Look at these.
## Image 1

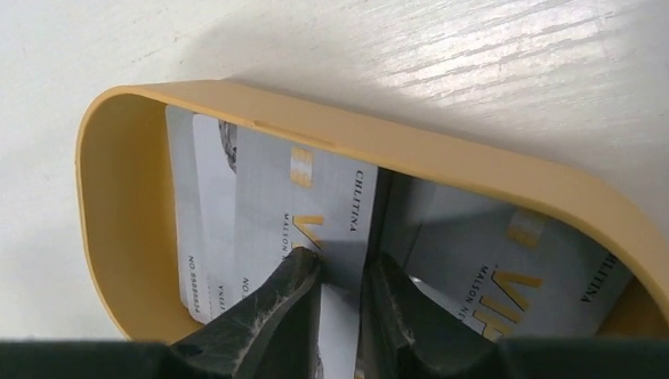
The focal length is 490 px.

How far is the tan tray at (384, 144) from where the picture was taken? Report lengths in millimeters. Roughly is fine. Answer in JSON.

{"estimate_mm": 119}

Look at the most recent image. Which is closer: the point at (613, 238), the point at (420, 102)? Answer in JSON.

{"estimate": "point at (613, 238)"}

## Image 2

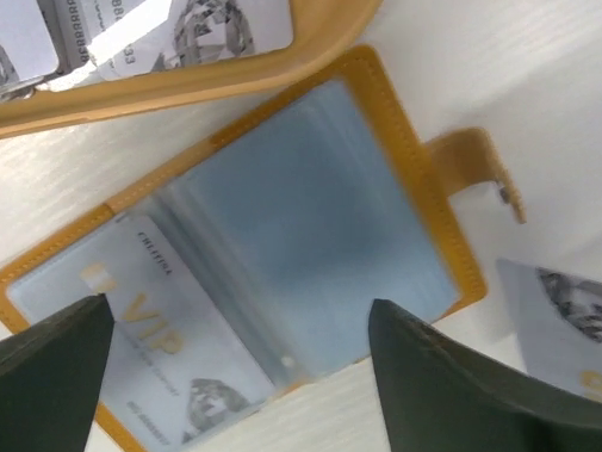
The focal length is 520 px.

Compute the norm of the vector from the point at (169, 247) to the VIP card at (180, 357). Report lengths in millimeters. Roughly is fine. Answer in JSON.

{"estimate_mm": 45}

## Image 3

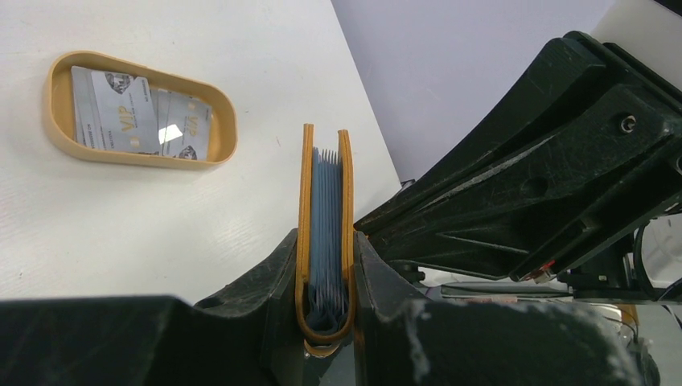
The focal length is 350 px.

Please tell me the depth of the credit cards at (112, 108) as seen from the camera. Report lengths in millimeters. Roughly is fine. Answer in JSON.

{"estimate_mm": 360}

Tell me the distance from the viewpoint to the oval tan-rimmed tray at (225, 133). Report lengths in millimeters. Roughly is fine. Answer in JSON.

{"estimate_mm": 460}

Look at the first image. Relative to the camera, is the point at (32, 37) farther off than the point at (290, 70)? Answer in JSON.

{"estimate": true}

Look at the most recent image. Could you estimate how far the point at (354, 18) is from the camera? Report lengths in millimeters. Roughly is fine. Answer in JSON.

{"estimate_mm": 756}

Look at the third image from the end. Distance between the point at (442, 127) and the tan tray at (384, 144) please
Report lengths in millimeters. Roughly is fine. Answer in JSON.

{"estimate_mm": 32}

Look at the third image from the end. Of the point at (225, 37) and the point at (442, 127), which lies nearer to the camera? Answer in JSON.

{"estimate": "point at (442, 127)"}

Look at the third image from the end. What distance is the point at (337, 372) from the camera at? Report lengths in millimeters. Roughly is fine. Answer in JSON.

{"estimate_mm": 157}

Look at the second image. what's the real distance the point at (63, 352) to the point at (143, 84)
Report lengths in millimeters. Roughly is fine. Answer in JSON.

{"estimate_mm": 85}

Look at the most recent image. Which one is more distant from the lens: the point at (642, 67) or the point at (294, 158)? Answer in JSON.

{"estimate": "point at (294, 158)"}

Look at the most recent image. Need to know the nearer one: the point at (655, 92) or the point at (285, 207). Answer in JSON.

{"estimate": "point at (655, 92)"}

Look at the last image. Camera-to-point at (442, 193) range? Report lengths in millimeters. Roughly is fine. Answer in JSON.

{"estimate_mm": 146}

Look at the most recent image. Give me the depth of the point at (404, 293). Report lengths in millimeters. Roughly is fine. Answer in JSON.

{"estimate_mm": 80}

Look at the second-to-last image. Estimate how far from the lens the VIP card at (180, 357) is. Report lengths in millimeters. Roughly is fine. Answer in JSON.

{"estimate_mm": 189}

